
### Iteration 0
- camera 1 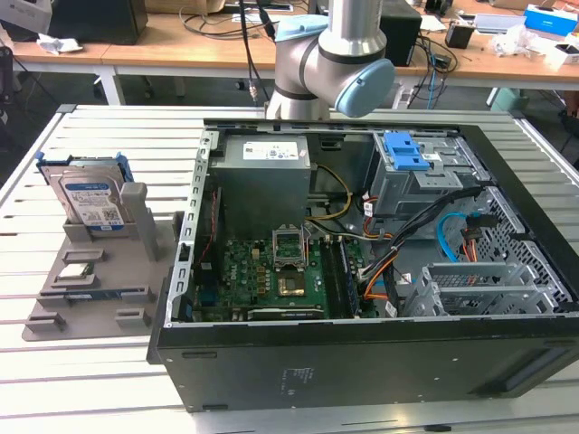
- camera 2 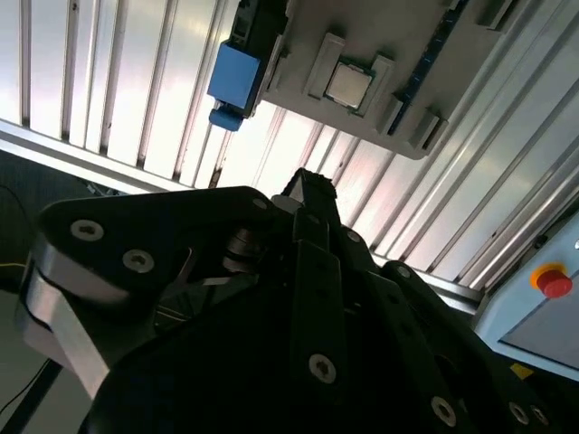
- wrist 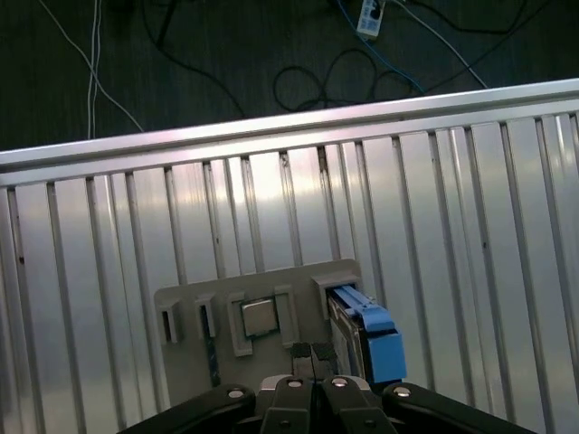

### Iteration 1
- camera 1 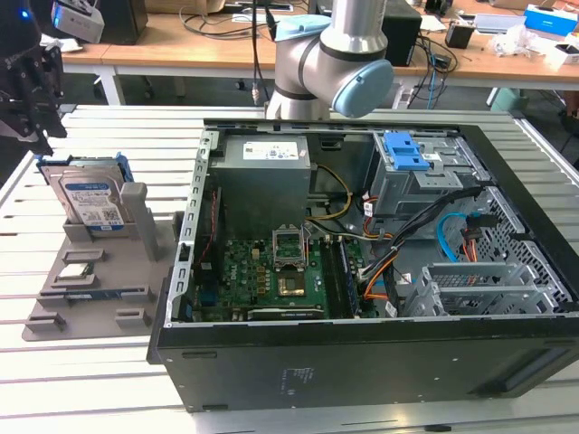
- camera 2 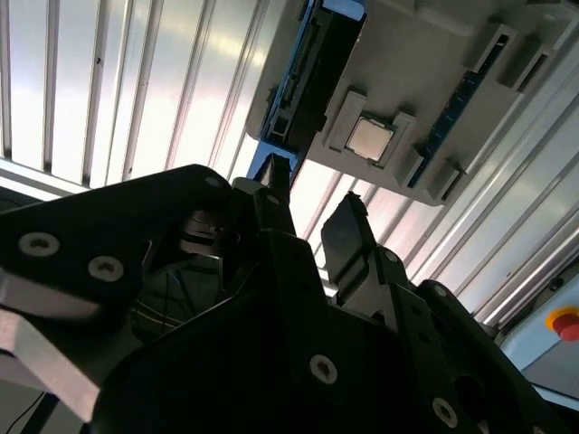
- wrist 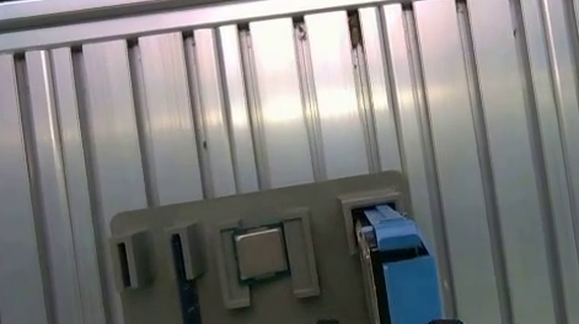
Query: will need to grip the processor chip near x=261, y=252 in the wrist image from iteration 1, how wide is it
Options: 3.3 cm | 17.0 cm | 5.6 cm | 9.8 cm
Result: 3.3 cm
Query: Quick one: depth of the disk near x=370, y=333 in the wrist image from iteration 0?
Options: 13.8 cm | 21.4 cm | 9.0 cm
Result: 21.4 cm
